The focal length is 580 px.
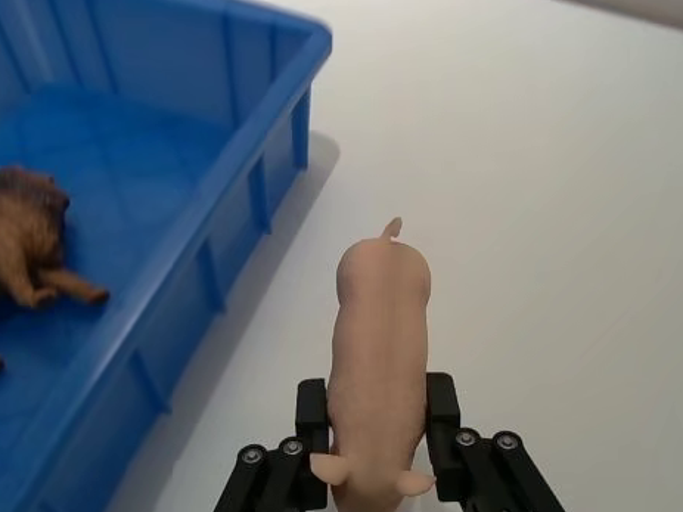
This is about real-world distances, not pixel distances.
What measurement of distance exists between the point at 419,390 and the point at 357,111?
8.35 inches

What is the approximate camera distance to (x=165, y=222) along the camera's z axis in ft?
0.90

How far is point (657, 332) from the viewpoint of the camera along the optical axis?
250 mm

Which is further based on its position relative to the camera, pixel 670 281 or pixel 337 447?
pixel 670 281

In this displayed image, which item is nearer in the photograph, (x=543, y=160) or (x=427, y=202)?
(x=427, y=202)

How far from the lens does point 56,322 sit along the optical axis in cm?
23.6

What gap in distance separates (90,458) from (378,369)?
0.292 ft

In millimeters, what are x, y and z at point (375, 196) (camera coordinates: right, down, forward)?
(17, -30, 292)

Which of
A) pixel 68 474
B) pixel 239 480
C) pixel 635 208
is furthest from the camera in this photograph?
pixel 635 208

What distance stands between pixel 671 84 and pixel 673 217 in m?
0.13

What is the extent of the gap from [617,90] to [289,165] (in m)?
0.23

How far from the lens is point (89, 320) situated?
0.782 ft

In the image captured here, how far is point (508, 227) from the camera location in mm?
284

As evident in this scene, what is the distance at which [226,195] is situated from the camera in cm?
19.5

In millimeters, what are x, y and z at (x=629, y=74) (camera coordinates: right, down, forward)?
(190, -120, 375)

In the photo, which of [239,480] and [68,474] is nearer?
[239,480]

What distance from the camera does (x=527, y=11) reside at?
0.42m

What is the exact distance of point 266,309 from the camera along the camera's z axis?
0.25m

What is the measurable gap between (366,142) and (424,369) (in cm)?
18.0

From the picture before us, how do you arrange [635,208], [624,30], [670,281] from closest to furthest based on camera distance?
1. [670,281]
2. [635,208]
3. [624,30]

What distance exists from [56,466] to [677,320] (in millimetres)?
247

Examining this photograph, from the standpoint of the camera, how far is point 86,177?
290mm

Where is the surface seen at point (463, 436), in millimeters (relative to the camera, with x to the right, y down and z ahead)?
(32, 47, 151)
